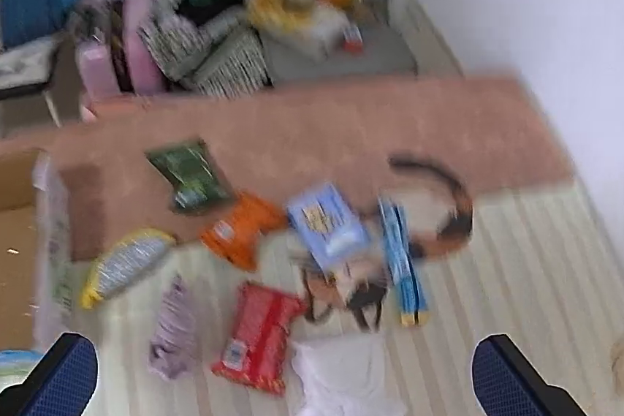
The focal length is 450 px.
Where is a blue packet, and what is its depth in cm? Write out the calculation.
Location: (327, 224)
Edge pixels: (307, 191), (349, 259)
Size in pixels = √((349 − 307)² + (259 − 191)²) = 80 px
Physical size ≈ 10.0 cm
Depth = focal length × physical size / size in pixels = 450 × 10.0 / 80 = 56.2 cm
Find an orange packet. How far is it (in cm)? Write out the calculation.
Location: (241, 226)
Edge pixels: (222, 258), (268, 200)
Size in pixels = √((268 − 222)² + (258 − 200)²) = 74 px
Physical size ≈ 9.3 cm
Depth = focal length × physical size / size in pixels = 450 × 9.3 / 74 = 56.6 cm
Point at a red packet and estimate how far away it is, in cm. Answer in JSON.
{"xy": [258, 337], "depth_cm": 47.8}
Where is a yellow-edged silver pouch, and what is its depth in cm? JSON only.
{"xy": [123, 263], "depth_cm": 50.3}
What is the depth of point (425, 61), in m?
1.107
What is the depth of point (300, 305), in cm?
50.8
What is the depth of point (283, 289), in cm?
53.4
